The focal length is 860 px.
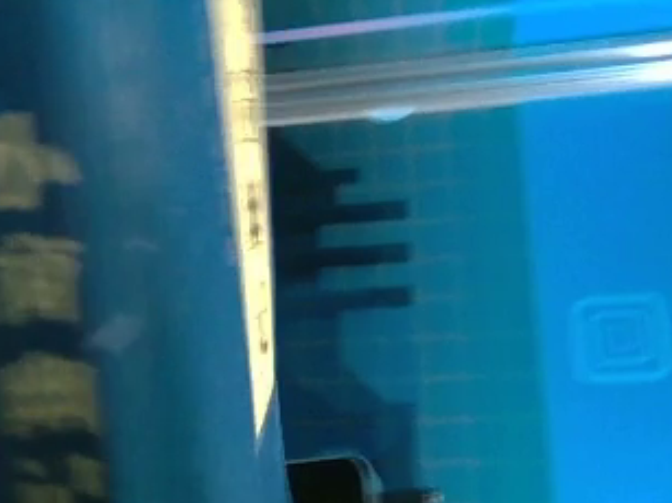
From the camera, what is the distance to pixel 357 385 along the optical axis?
0.793 metres

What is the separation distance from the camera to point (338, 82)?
2.804 ft

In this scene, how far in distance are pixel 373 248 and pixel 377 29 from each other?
0.201 m

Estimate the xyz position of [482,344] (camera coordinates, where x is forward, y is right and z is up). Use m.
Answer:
(0.788, 0.129, -0.085)

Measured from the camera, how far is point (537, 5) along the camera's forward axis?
780 millimetres

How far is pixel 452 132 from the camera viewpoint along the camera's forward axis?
0.849m

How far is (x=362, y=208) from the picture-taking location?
843mm

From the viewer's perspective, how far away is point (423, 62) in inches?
33.05

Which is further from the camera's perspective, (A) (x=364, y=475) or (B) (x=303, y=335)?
(B) (x=303, y=335)

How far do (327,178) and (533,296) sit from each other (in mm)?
225

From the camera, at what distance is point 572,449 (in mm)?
751

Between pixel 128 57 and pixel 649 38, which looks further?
pixel 649 38

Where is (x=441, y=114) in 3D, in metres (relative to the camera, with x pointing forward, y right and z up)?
(0.857, 0.099, 0.131)

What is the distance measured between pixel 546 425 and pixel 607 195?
0.216 meters

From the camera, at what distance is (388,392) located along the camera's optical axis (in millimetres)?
787

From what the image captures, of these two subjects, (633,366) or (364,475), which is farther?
(633,366)

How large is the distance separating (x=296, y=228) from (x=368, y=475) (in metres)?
0.594

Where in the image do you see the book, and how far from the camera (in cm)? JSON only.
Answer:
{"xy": [106, 324], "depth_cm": 5.3}
